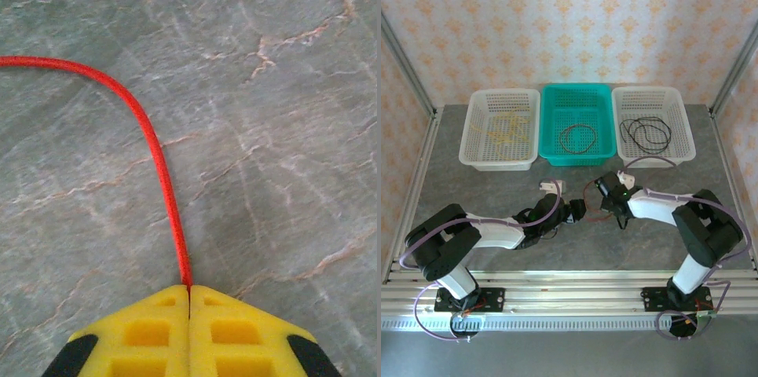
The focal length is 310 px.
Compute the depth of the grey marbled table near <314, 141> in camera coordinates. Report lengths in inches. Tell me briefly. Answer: The range from the camera to the grey marbled table near <314, 141> is 3.8 in.
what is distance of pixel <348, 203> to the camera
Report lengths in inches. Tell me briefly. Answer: Relative to the camera, pixel <348, 203> sits at a depth of 3.7 in.
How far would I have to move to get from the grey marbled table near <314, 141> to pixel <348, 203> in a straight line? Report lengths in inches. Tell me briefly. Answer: The distance from the grey marbled table near <314, 141> to pixel <348, 203> is 0.8 in.
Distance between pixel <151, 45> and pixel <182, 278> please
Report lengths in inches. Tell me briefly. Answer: Pixel <151, 45> and pixel <182, 278> sit about 3.0 in from each other.
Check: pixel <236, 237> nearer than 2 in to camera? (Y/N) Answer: N
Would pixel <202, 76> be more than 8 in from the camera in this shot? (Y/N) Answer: N
